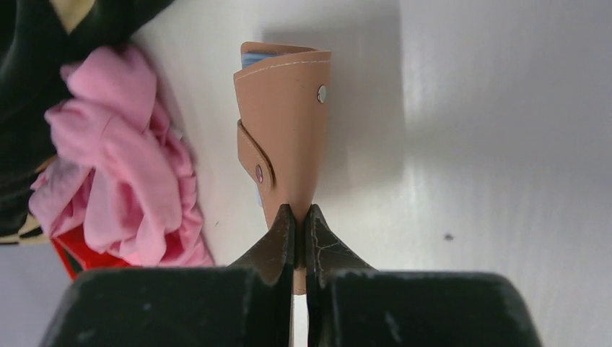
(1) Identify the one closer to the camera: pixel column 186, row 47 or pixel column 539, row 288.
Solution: Pixel column 539, row 288
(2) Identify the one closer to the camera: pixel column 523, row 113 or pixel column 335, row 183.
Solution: Pixel column 523, row 113
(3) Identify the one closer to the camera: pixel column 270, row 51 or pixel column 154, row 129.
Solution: Pixel column 270, row 51
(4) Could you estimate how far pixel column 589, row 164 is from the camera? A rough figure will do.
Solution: About 11 centimeters
